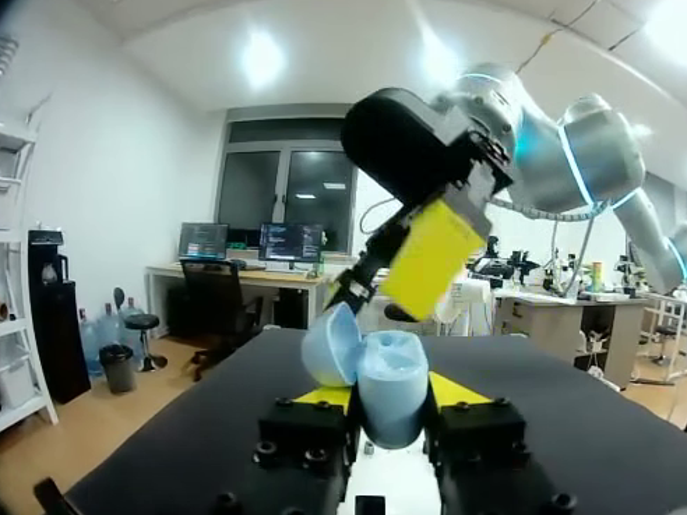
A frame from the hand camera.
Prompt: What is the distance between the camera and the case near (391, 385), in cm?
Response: Looks like 9.0 cm.

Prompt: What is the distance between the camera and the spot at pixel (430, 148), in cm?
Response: Looks like 17.2 cm.

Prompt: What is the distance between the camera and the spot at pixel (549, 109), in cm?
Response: Looks like 207.9 cm.

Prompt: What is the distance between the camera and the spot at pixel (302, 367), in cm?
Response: Looks like 48.5 cm.

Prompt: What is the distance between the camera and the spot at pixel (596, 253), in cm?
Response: Looks like 239.3 cm.

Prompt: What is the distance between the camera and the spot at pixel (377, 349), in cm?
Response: Looks like 10.6 cm.

